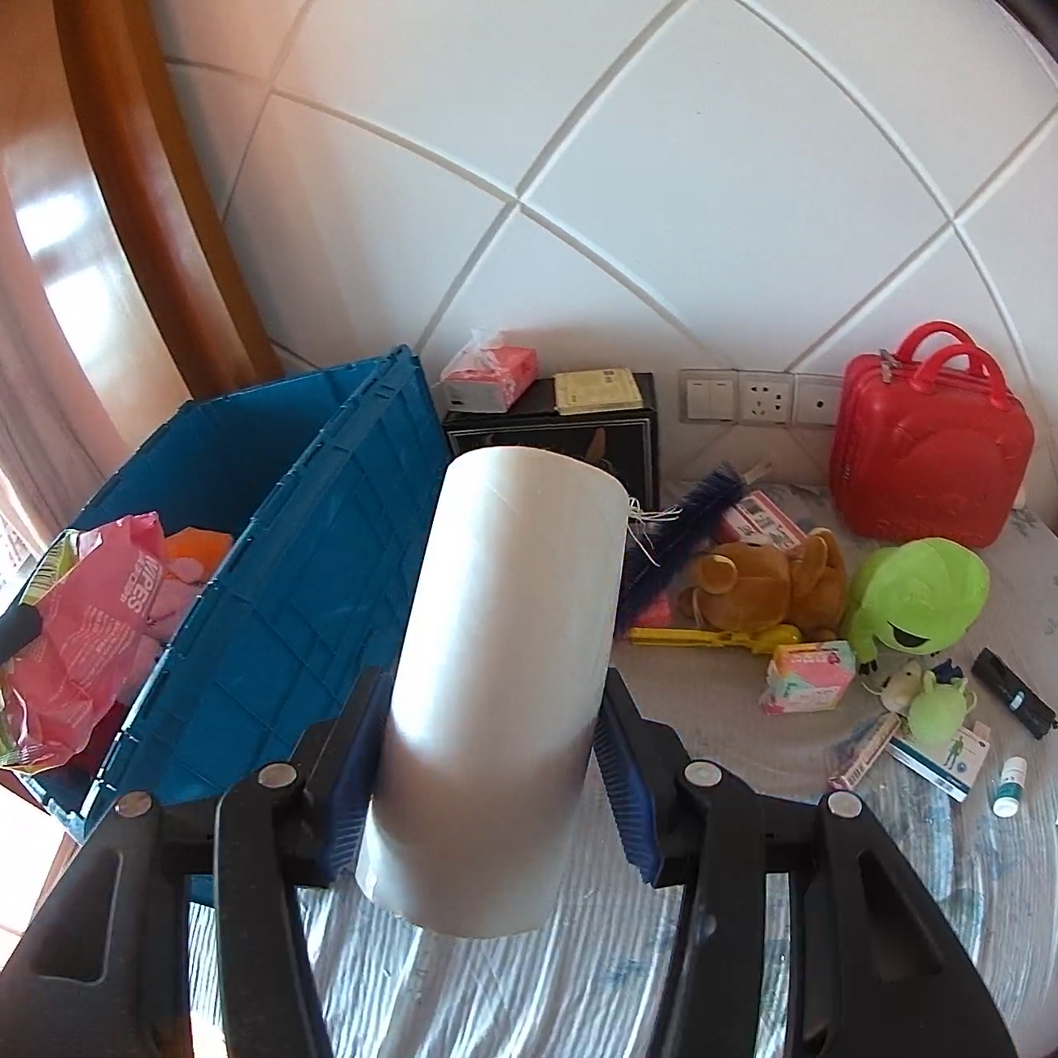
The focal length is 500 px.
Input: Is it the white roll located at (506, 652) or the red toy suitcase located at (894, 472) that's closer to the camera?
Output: the white roll
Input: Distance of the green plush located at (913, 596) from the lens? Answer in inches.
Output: approx. 12.1 inches
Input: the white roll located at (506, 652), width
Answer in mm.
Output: approx. 42 millimeters
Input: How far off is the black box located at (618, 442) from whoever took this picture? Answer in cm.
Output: approx. 59.6 centimeters
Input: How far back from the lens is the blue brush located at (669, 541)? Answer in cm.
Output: approx. 54.9 centimeters
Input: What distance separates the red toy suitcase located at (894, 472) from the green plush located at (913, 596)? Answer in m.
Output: approx. 0.236 meters
